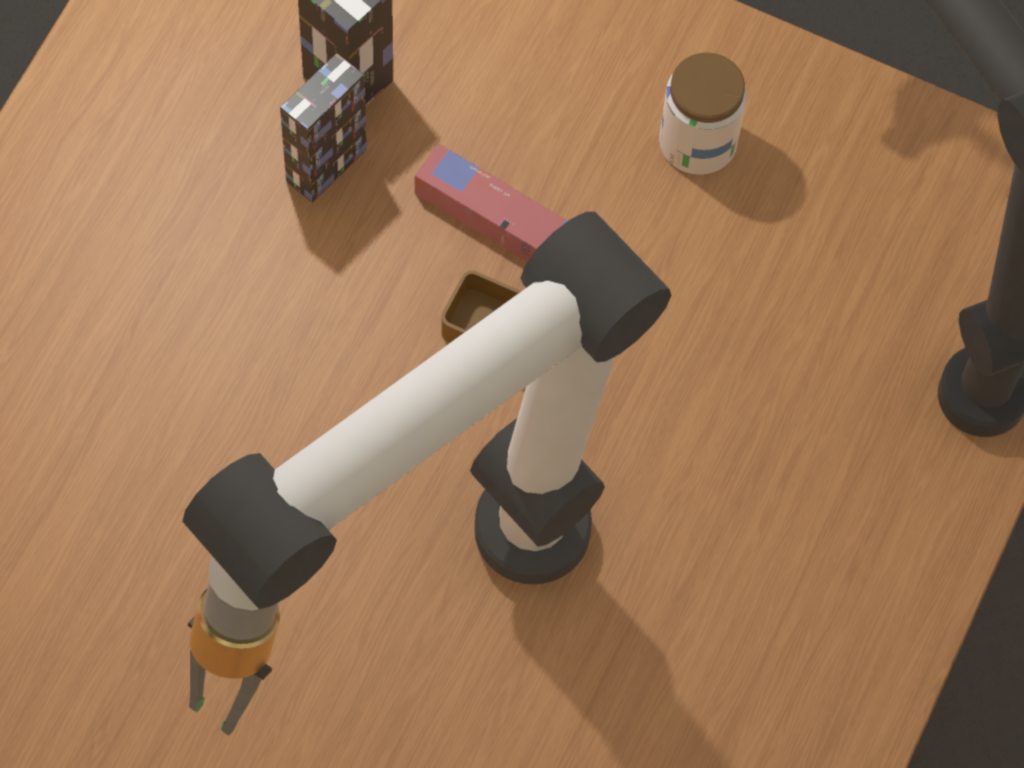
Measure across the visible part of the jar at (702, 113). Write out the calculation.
Real size ≈ 8.1 cm
Endpoints: (664, 107), (741, 119)
Size in pixels = √((741 - 664)² + (119 - 107)²) = 78 px
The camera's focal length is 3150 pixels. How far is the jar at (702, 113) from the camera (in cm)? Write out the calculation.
Depth = focal length · real size / size in pixels = 3150 · 8.1 / 78 = 327.1 cm
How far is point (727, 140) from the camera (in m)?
3.300
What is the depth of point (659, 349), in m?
3.277
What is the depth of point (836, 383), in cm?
326.8
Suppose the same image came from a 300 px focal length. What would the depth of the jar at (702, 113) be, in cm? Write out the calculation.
Depth = focal length · real size / size in pixels = 300 · 8.1 / 78 = 31.2 cm
